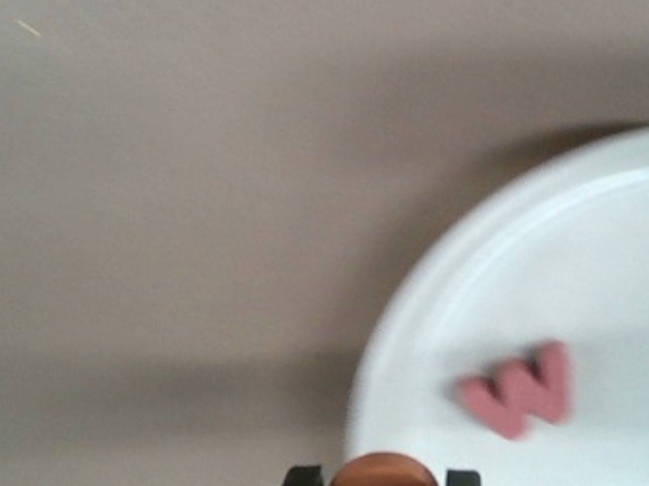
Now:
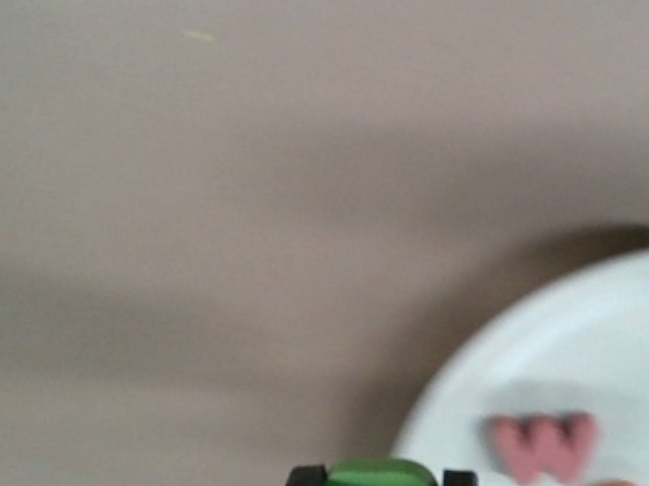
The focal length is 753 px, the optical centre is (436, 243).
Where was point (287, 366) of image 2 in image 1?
[227, 348]
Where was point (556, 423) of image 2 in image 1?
[527, 366]
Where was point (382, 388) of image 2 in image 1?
[332, 355]
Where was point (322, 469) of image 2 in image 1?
on the gripper
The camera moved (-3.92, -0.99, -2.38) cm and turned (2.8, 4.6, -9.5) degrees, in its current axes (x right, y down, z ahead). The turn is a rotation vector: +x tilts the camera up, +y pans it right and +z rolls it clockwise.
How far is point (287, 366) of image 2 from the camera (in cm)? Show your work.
Same point in image 1: (227, 348)
Lens distortion: small
Corrected for the turn = (227, 348) rotated by (-2.8, -4.6, 9.5) degrees = (141, 347)
Disparity in x = 141 - 287 = -146 px
Pixels from centre = 141 - 436 = -295 px
Depth = (focal length * move right - pixels from centre * move ahead) / disparity = (753 * (-3.92) - (-295) * (-2.38)) / (-146) = (-2951.76 - 702.1) / (-146) = -3653.86 / (-146) = 25.0 cm
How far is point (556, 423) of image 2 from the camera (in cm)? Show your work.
Same point in image 1: (527, 366)
Lens distortion: small
Corrected for the turn = (527, 366) rotated by (-2.8, -4.6, 9.5) degrees = (442, 412)
Disparity in x = 442 - 556 = -114 px
Pixels from centre = 442 - 436 = 6 px
Depth = (focal length * move right - pixels from centre * move ahead) / disparity = (753 * (-3.92) - 6 * (-2.38)) / (-114) = (-2951.76 - (-14.28)) / (-114) = -2937.48 / (-114) = 25.8 cm
